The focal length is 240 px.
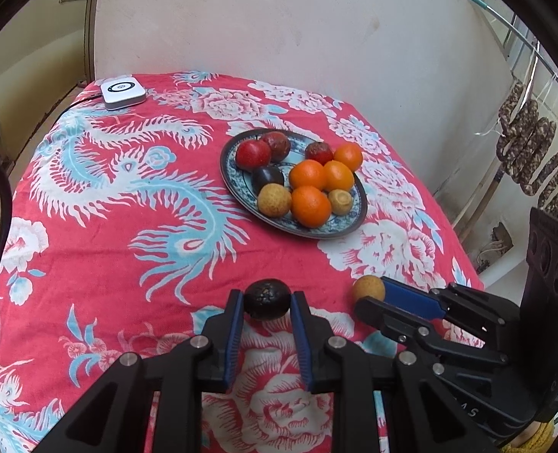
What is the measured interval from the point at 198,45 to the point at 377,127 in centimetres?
49.2

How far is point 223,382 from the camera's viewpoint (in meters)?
0.06

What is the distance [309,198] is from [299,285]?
0.06m

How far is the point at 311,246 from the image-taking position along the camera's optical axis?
18.5 cm

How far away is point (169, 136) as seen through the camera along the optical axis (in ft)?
0.71

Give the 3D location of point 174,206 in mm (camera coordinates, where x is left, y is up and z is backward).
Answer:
(80, 16, -167)

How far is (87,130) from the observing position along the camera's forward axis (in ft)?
0.60

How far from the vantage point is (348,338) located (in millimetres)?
146

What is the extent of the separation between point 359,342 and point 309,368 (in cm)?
9.6

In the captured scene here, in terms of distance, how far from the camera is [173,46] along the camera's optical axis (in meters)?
0.28

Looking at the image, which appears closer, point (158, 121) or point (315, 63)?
point (158, 121)

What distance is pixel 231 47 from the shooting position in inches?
12.65

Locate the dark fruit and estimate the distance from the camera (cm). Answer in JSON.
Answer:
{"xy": [267, 299], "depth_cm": 11.5}

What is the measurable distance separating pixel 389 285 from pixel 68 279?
0.22 m

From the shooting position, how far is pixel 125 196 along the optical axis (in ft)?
0.51

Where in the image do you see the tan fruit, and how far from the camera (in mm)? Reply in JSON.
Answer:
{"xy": [368, 288], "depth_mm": 144}

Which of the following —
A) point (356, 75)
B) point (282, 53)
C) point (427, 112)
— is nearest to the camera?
point (282, 53)

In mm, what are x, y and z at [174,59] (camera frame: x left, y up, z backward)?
(177, 298, -303)

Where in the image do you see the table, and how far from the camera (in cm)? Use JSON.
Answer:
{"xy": [83, 212], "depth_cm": 13.5}

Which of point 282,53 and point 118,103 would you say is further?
point 282,53
